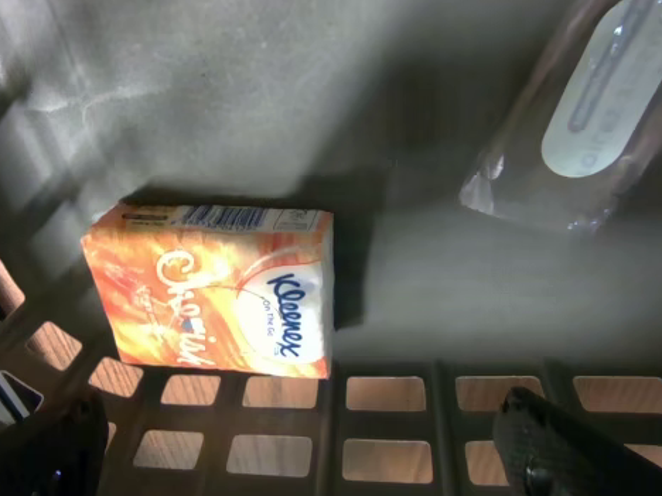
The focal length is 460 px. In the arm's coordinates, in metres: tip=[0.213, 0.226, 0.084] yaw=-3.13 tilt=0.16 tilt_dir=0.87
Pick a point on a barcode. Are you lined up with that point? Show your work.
Barcode: pixel (215, 218)
Spot straight below the gripper: (311, 287)
Error right in the image ≈ -0.032 m
Error up in the image ≈ 0.011 m
Image right, in the arm's axes = (cos(yaw), sin(yaw)) = (cos(-3.13), sin(-3.13)) = (-1.000, -0.012)
Image up, in the arm's axes = (-sin(yaw), cos(yaw)) = (0.012, -1.000)
Move = error right × image right + error up × image up = -0.032 × (-1.000, -0.012) + 0.011 × (0.012, -1.000) = (0.032, -0.011) m
Target = tip + move = (0.213, 0.226) + (0.032, -0.011) = (0.245, 0.215) m
Length of the move = √(0.032² + (-0.011)²) = 0.034 m
Lined up (within 0.02 m)? 0.034 ≥ 0.02, so no
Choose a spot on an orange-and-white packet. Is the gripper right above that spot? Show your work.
Orange-and-white packet: pixel (212, 274)
Spot straight below the gripper: (311, 287)
Error right in the image ≈ -0.029 m
Error up in the image ≈ 0.001 m
Image right, in the arm's axes = (cos(yaw), sin(yaw)) = (cos(-3.13), sin(-3.13)) = (-1.000, -0.012)
Image up, in the arm's axes = (-sin(yaw), cos(yaw)) = (0.012, -1.000)
Move = error right × image right + error up × image up = -0.029 × (-1.000, -0.012) + 0.001 × (0.012, -1.000) = (0.029, -0.001) m
Target = tip + move = (0.213, 0.226) + (0.029, -0.001) = (0.242, 0.225) m
Length of the move = √(0.029² + (-0.001)²) = 0.029 m
Lined up (within 0.02 m)? 0.029 ≥ 0.02, so no
